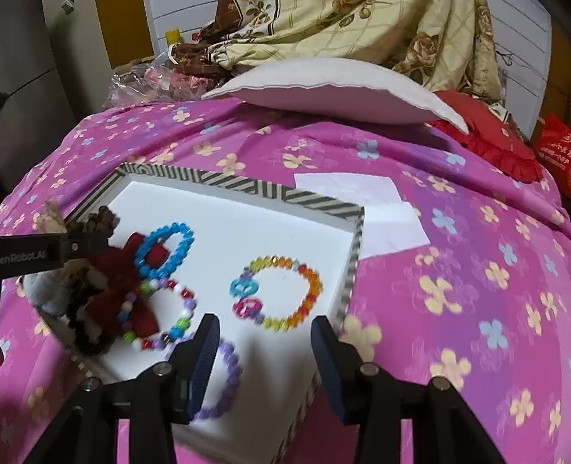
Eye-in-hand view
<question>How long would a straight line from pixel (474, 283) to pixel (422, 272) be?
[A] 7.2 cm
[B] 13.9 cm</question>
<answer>[A] 7.2 cm</answer>
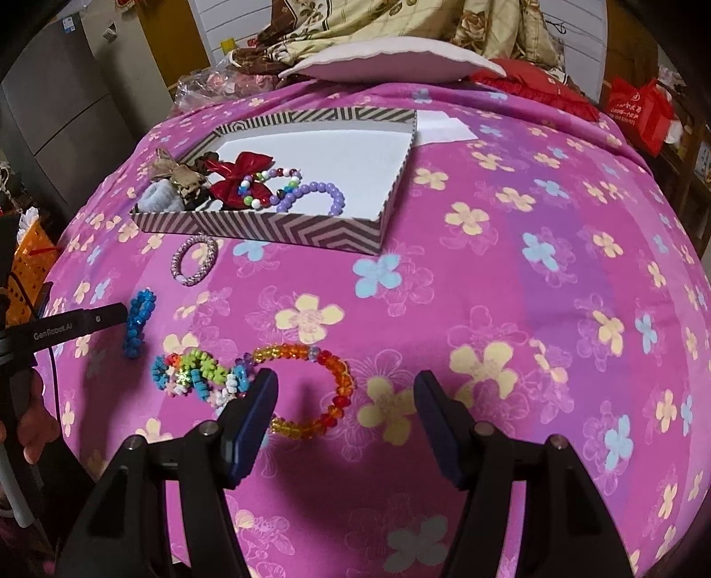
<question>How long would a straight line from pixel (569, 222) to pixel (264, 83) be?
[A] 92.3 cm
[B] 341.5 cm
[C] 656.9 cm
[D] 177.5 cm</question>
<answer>[A] 92.3 cm</answer>
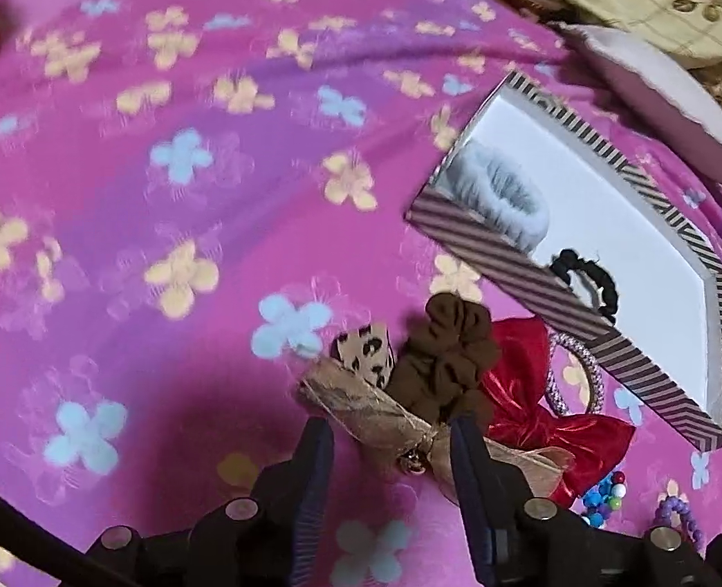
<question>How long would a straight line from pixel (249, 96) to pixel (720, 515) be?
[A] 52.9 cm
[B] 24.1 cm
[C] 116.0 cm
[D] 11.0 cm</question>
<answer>[A] 52.9 cm</answer>
